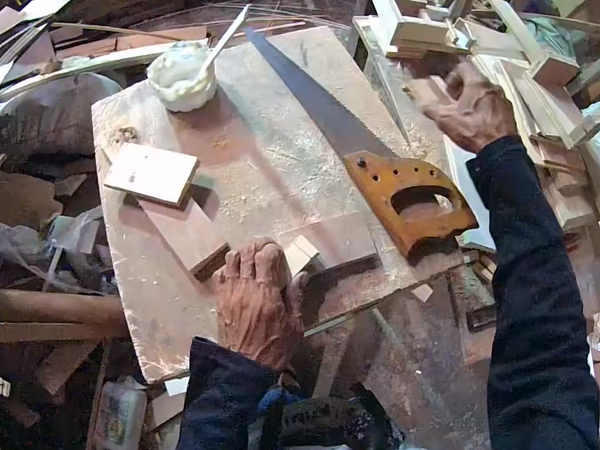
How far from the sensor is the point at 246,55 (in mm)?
493

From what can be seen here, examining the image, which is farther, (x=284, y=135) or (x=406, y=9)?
(x=406, y=9)

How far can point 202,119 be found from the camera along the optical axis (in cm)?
44.7

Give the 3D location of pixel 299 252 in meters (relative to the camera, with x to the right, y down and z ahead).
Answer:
(0.000, 0.027, 0.347)

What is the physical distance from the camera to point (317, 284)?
0.362m

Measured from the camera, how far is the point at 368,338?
50.85 inches

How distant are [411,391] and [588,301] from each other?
919 mm

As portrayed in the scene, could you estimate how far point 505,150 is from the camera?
0.284 metres

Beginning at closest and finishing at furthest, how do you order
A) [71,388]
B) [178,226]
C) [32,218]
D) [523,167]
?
[523,167], [178,226], [32,218], [71,388]

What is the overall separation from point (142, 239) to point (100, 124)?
21.1cm

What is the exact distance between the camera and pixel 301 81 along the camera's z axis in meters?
0.474

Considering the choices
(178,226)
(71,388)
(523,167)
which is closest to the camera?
(523,167)

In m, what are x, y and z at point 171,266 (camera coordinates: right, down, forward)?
(-0.145, 0.045, 0.377)

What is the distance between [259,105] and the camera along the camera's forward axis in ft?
1.493

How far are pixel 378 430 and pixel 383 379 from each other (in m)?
0.905

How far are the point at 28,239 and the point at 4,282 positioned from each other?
158mm

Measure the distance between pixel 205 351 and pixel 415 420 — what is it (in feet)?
4.043

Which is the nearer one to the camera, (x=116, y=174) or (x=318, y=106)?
(x=116, y=174)

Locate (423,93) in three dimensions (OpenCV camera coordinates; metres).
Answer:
(0.144, -0.159, 0.377)

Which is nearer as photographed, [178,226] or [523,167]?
[523,167]

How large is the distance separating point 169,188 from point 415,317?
1.203m

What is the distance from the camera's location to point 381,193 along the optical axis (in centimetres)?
39.1

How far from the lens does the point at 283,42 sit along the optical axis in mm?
504
